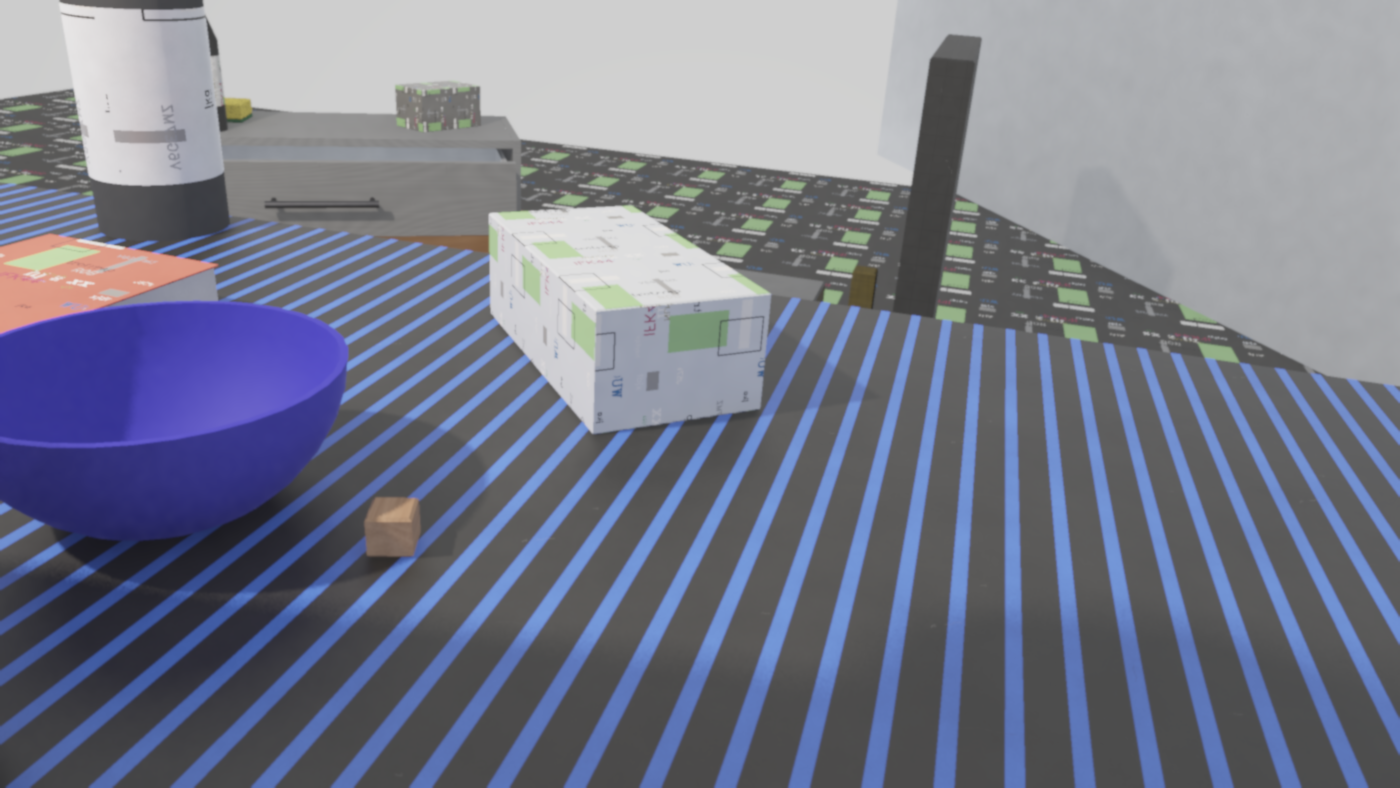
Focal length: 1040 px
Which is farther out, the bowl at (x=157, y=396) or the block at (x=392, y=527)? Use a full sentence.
Between the bowl at (x=157, y=396) and the block at (x=392, y=527), the greater distance from the camera belongs to the bowl.
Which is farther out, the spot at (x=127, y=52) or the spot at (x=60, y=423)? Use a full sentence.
Between the spot at (x=127, y=52) and the spot at (x=60, y=423), the greater distance from the camera belongs to the spot at (x=127, y=52).
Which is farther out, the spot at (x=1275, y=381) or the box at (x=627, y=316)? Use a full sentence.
Between the spot at (x=1275, y=381) and the box at (x=627, y=316), the greater distance from the camera belongs to the spot at (x=1275, y=381).
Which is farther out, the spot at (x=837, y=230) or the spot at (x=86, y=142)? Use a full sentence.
Between the spot at (x=837, y=230) and the spot at (x=86, y=142), the greater distance from the camera belongs to the spot at (x=837, y=230).
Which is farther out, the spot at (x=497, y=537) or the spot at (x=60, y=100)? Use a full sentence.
Between the spot at (x=497, y=537) and the spot at (x=60, y=100), the greater distance from the camera belongs to the spot at (x=60, y=100).
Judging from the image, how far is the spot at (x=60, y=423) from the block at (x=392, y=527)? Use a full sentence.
The spot at (x=60, y=423) and the block at (x=392, y=527) are 0.160 meters apart.
